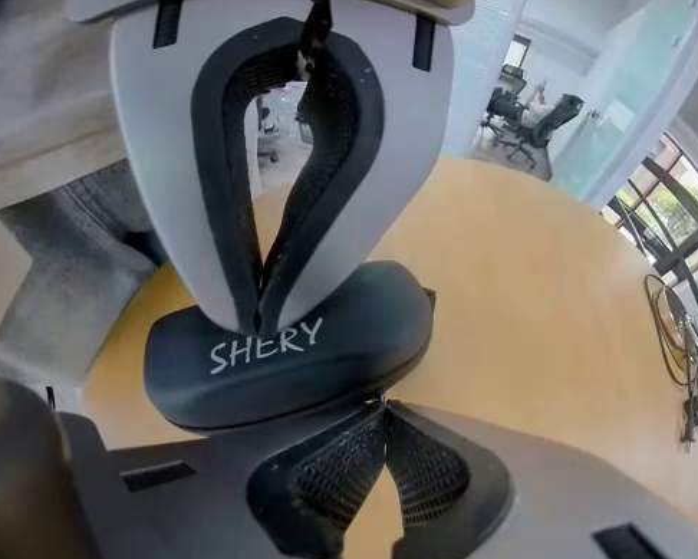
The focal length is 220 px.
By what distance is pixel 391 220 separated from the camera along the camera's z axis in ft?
0.271

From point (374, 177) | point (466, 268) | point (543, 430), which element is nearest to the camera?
point (374, 177)

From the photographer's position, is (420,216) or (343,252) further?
(420,216)

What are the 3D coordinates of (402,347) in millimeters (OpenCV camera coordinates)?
(22, 29, 87)

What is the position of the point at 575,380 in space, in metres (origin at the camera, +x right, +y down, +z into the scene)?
(0.185, 0.082, 0.111)

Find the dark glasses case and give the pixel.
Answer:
[292,347]

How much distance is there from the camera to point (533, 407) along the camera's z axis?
0.106 metres

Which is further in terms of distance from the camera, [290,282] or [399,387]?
[399,387]

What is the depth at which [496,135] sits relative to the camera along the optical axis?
215.3cm

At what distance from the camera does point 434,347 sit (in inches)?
5.39

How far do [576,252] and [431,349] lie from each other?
25.9 cm

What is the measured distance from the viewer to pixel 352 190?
0.072 m

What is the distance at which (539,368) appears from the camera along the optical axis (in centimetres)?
12.1

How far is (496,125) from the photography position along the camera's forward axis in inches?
81.48

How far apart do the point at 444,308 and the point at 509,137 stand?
325.6 cm

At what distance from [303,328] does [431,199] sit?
21.4cm

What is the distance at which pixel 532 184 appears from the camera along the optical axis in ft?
0.893

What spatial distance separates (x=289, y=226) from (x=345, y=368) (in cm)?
5.8
